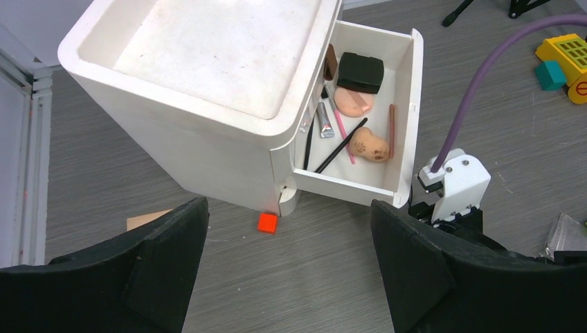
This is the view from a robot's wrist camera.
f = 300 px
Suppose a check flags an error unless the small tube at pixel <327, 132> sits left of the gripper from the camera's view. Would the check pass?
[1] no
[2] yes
1
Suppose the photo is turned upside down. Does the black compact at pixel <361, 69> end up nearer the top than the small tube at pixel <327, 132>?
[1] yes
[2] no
2
